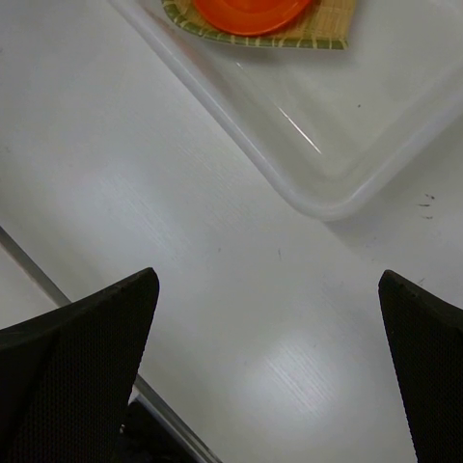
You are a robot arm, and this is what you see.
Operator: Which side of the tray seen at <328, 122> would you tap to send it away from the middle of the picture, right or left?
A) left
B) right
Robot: A
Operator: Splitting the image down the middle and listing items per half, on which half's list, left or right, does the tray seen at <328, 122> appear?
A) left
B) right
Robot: B
